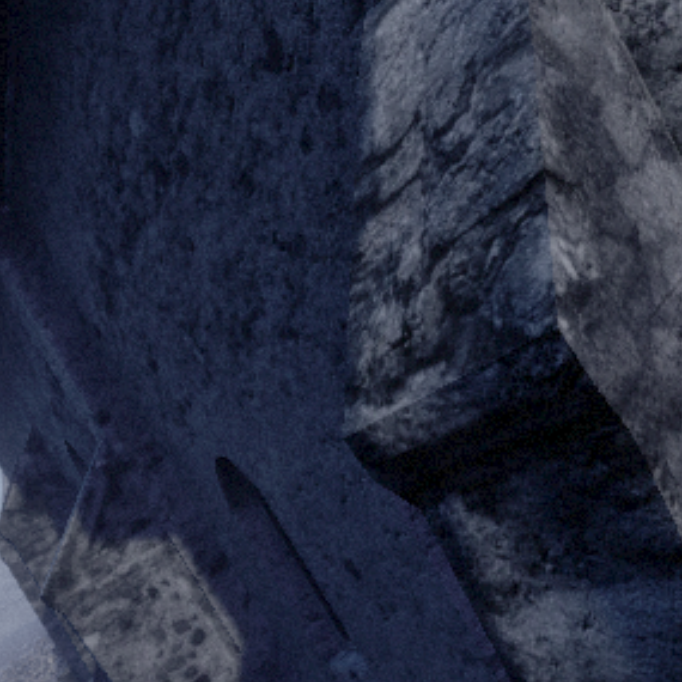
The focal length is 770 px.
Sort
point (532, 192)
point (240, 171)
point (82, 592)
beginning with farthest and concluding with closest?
point (82, 592) → point (240, 171) → point (532, 192)

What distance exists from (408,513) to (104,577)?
424cm

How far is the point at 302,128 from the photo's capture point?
3428 millimetres

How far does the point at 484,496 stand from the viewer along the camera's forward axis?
5.86 feet

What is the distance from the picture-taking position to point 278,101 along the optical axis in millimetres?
3489

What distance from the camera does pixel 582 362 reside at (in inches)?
57.2

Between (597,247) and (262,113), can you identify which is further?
(262,113)

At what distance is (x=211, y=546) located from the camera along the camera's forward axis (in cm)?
765

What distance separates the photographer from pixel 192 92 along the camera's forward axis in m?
4.05

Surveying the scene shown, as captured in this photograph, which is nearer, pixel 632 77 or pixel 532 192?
pixel 532 192

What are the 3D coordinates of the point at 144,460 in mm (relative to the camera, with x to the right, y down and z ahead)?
(-1947, 1239, 7673)

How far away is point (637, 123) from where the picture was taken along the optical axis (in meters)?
2.18

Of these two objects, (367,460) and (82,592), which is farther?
(82,592)

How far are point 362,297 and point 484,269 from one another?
475 millimetres

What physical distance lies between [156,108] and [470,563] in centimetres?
337

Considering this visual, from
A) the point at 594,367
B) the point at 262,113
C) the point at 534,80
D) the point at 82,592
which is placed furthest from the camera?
the point at 82,592

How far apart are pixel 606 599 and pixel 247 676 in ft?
21.9

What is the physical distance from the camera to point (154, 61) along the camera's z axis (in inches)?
166

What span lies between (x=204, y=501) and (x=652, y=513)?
6248mm

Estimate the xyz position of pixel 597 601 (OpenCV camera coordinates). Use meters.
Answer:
(0.59, 0.60, 1.64)

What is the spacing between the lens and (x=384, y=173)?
2.27 m

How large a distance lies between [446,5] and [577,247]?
103 centimetres

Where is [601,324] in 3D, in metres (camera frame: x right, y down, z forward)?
(0.54, -0.03, 1.57)
